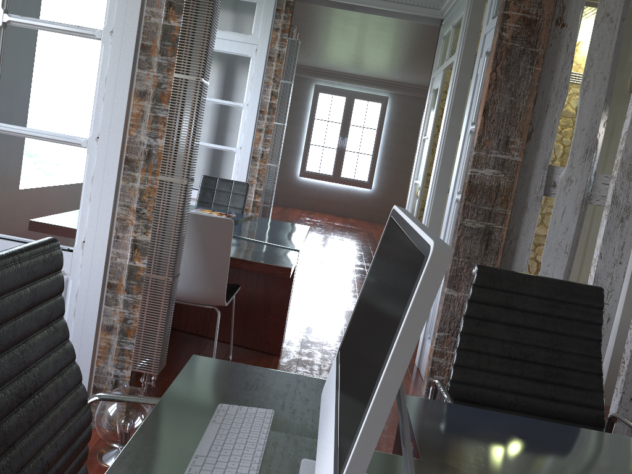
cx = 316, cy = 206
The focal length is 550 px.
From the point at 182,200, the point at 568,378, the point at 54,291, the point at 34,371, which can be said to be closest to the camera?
the point at 34,371

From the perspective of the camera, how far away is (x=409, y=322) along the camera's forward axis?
0.62 meters

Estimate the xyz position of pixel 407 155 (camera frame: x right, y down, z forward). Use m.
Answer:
(1.96, -1.08, 11.70)

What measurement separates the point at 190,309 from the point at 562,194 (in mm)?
2374

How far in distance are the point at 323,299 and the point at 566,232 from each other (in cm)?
306

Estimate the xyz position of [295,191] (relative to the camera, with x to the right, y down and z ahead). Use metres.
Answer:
(-0.44, -0.34, 11.88)

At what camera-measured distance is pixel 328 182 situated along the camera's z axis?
11830 millimetres

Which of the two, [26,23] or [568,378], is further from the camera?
[26,23]

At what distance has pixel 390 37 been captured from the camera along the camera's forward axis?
24.8 feet

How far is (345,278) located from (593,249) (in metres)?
2.48

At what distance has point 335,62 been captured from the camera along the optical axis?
10.4 metres

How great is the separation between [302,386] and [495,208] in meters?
1.08

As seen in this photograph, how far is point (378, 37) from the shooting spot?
7690 mm

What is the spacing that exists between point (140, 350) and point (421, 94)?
10.2m

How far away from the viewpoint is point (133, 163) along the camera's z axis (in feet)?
7.09

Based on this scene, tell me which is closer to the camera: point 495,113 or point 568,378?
point 568,378

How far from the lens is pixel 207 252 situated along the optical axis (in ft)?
8.45

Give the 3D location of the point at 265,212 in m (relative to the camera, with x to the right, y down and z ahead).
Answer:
(-0.49, 0.06, 5.28)

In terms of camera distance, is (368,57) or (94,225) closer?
(94,225)

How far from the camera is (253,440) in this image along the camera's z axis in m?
1.01

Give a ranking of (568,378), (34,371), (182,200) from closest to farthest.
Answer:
(34,371)
(568,378)
(182,200)

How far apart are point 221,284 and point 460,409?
5.02ft

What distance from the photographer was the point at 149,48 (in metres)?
2.12
